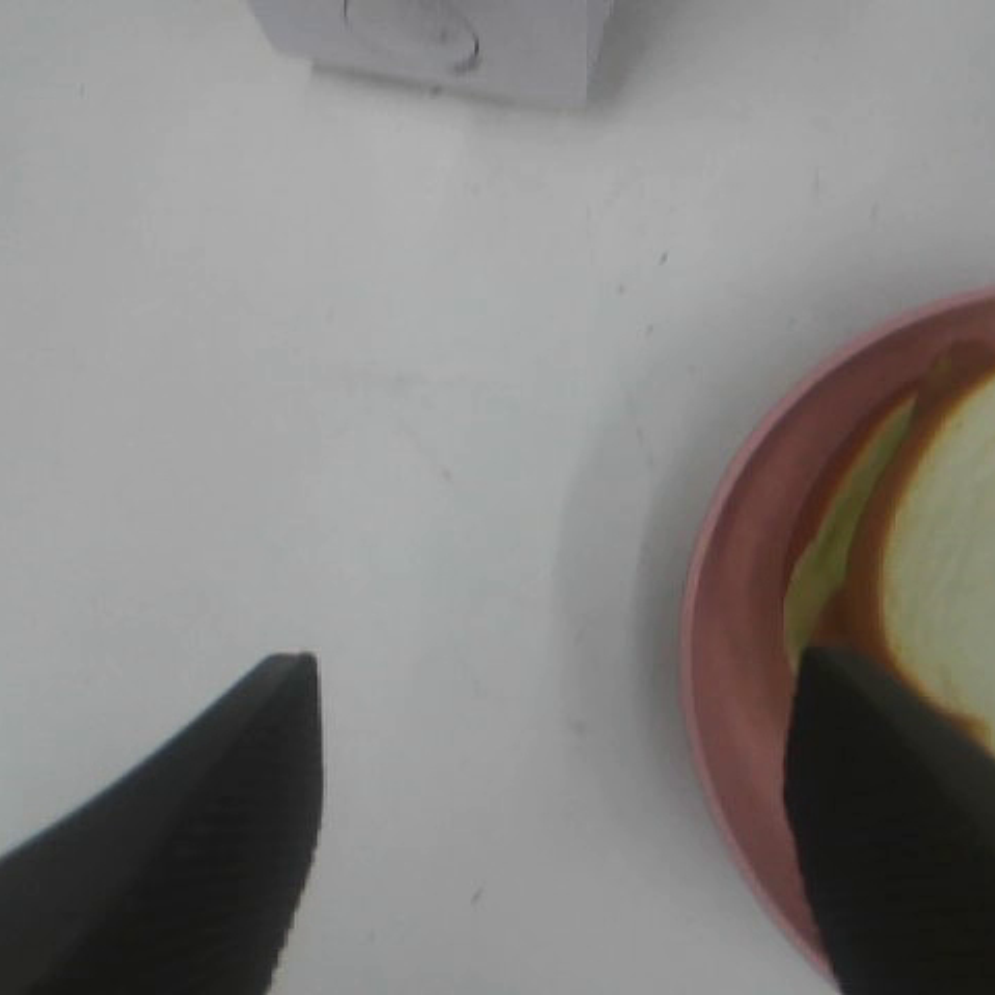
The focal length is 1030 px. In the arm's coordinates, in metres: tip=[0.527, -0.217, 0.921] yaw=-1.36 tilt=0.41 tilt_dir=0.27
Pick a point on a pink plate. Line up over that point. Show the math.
Pink plate: pixel (734, 668)
Spot straight below the gripper: (554, 595)
Offset right in the image ≈ 0.048 m
Offset up in the image ≈ -0.018 m
Image right, in the arm's axes = (cos(yaw), sin(yaw)) = (cos(-1.36), sin(-1.36)) = (0.209, -0.978)
Image up, in the arm's axes = (-sin(yaw), cos(yaw)) = (0.978, 0.209)
Move = offset right * image right + offset up * image up = 0.048 * (0.209, -0.978) + (-0.018) * (0.978, 0.209) = (-0.008, -0.051) m
New position = tip + move = (0.527, -0.217) + (-0.008, -0.051) = (0.519, -0.268) m
Distance to move = sqrt((-0.008)^2 + (-0.051)^2) = 0.052 m
Lined up to begin with (within 0.02 m)? 0.052 >= 0.02, so no
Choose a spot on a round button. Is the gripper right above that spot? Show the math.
Round button: pixel (421, 32)
Spot straight below the gripper: (554, 595)
Offset right in the image ≈ -0.037 m
Offset up in the image ≈ 0.149 m
Image right, in the arm's axes = (cos(yaw), sin(yaw)) = (cos(-1.36), sin(-1.36)) = (0.209, -0.978)
Image up, in the arm's axes = (-sin(yaw), cos(yaw)) = (0.978, 0.209)
Move = offset right * image right + offset up * image up = -0.037 * (0.209, -0.978) + 0.149 * (0.978, 0.209) = (0.138, 0.067) m
New position = tip + move = (0.527, -0.217) + (0.138, 0.067) = (0.665, -0.150) m
Distance to move = sqrt(0.138^2 + 0.067^2) = 0.153 m
Lined up (within 0.02 m)? 0.153 >= 0.02, so no
